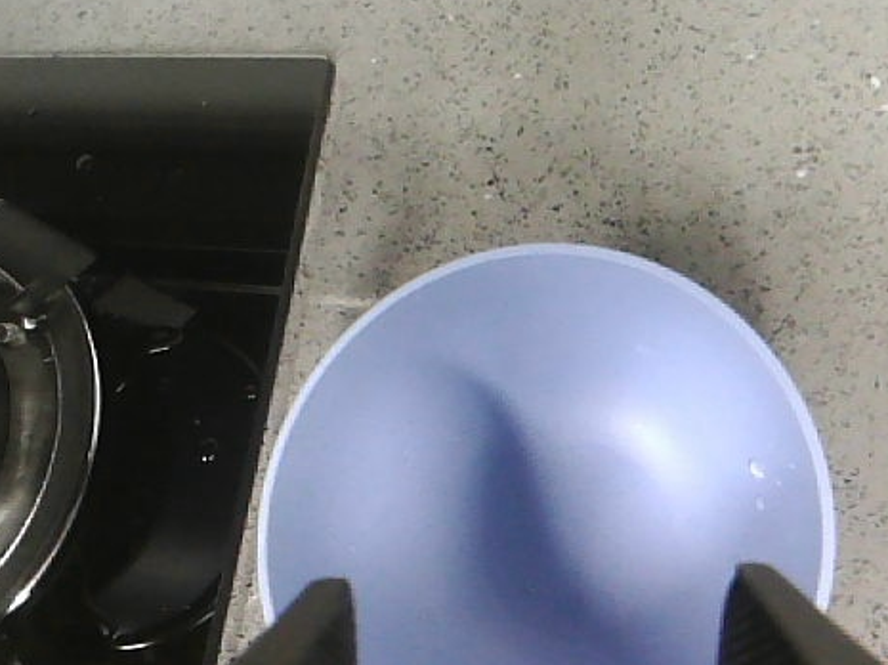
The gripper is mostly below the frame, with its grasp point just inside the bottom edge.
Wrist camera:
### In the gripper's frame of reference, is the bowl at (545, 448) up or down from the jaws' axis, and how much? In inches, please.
down: 2.2 inches

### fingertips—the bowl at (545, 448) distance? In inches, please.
7.3 inches

